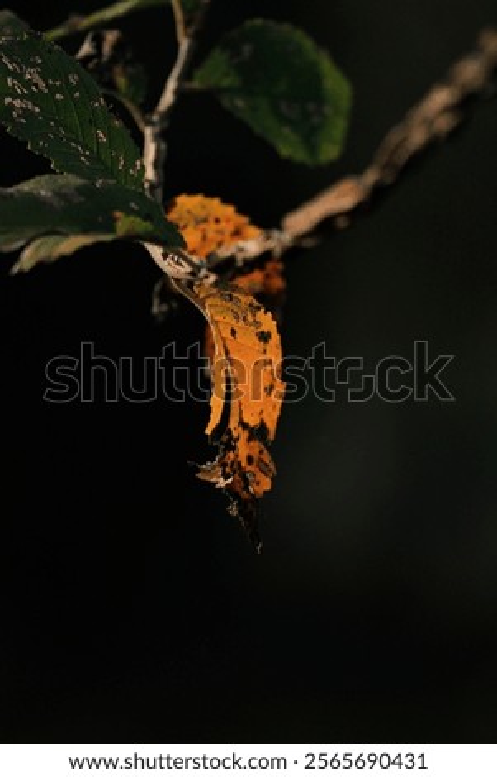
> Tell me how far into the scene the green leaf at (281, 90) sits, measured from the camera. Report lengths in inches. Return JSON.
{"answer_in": 15.5}
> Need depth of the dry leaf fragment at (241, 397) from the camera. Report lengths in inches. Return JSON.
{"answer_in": 12.6}
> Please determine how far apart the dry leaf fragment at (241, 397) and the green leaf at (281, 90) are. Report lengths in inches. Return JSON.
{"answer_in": 4.3}
